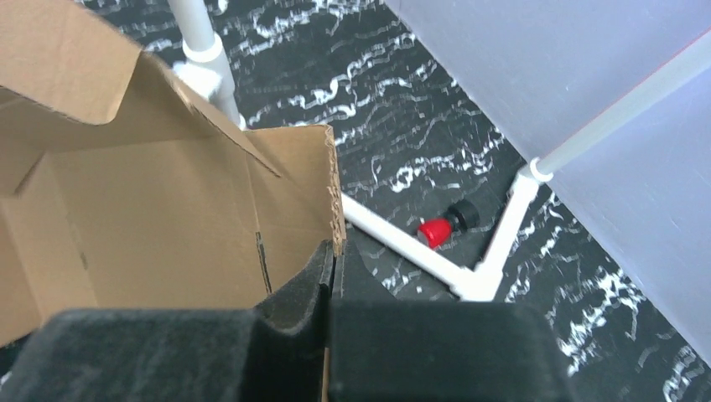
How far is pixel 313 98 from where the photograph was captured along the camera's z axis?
0.52 m

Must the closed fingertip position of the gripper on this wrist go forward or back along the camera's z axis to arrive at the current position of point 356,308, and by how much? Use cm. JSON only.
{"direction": "back", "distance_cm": 11.5}

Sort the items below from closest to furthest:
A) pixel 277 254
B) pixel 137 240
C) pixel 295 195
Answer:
pixel 295 195 → pixel 277 254 → pixel 137 240

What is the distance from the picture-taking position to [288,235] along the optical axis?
0.679 ft

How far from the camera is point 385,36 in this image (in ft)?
1.91

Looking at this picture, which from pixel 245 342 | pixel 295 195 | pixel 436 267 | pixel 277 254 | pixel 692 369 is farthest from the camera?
pixel 692 369

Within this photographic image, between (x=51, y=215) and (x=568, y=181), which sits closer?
(x=51, y=215)

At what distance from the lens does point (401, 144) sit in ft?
1.71

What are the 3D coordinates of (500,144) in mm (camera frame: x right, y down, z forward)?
(217, -91, 546)

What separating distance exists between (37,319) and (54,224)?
7.3 cm

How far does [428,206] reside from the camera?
49.4 cm

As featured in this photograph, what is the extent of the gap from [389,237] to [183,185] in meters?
0.27

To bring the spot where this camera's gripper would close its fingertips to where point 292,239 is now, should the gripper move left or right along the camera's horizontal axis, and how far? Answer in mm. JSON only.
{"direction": "left", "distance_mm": 28}

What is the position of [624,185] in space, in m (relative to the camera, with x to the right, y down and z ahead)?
(0.334, -0.024, 0.448)

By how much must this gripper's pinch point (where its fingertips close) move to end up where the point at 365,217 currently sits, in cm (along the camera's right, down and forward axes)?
(2.0, -0.2, 30.1)

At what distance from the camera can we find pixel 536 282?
48.0 cm

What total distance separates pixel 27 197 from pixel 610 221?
0.62 metres

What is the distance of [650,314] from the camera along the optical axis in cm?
49.0

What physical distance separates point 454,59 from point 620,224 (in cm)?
33.0

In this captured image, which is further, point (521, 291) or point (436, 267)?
point (521, 291)

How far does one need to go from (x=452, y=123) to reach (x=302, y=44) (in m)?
0.26

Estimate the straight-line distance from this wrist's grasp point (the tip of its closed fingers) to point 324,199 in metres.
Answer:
0.04

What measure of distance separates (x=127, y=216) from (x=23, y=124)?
8.0cm

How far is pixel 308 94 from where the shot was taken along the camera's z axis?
52.6cm

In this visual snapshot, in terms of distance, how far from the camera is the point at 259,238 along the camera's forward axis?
0.716ft

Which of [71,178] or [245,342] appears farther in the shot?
[71,178]

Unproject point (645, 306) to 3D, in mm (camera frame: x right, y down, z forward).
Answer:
(396, 139, 493)
